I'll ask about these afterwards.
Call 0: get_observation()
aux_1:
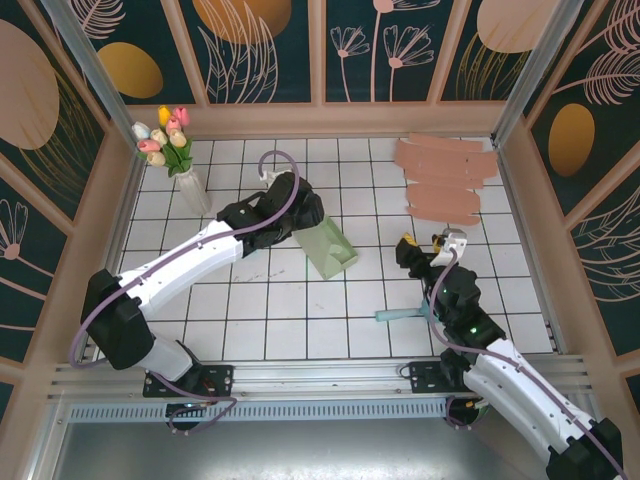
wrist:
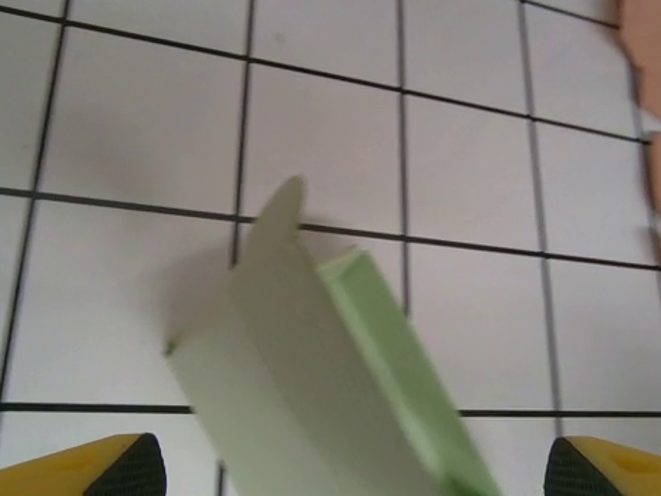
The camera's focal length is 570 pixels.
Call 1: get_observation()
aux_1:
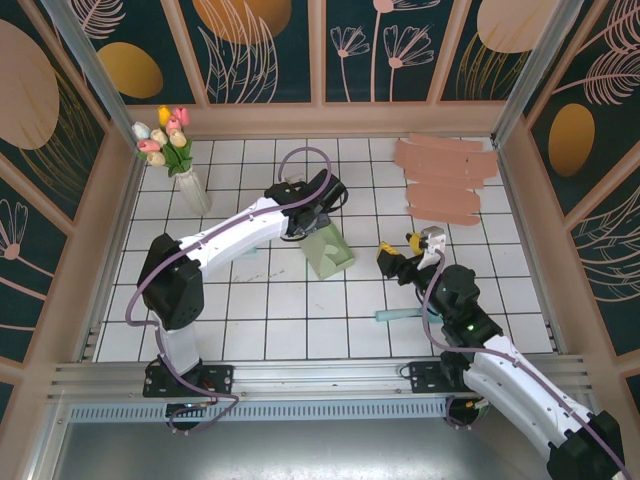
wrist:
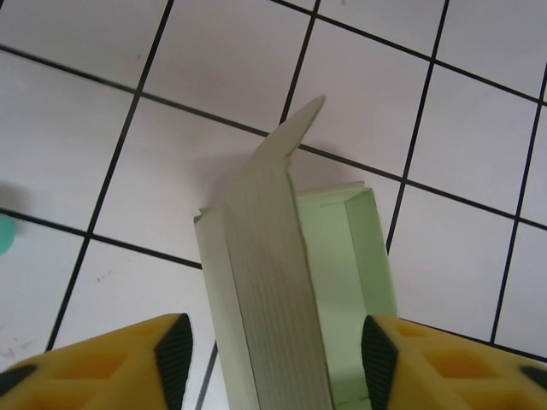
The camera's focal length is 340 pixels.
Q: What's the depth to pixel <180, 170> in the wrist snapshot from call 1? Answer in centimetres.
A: 22.9 cm.
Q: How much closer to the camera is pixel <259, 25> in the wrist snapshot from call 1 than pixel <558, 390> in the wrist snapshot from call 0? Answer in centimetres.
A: 9.9 cm.
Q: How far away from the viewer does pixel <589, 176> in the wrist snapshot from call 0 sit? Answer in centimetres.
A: 39.8 cm.
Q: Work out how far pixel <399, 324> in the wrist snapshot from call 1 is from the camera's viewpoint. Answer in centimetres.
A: 8.2 cm.
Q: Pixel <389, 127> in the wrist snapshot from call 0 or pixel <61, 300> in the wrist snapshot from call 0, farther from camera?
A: Pixel <389, 127> in the wrist snapshot from call 0.
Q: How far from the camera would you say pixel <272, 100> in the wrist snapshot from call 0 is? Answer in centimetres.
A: 33.6 cm.
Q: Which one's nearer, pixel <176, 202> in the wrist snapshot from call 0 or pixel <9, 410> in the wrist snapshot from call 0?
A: Pixel <9, 410> in the wrist snapshot from call 0.
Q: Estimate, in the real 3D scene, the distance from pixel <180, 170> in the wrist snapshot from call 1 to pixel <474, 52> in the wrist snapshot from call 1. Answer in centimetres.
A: 25.0 cm.
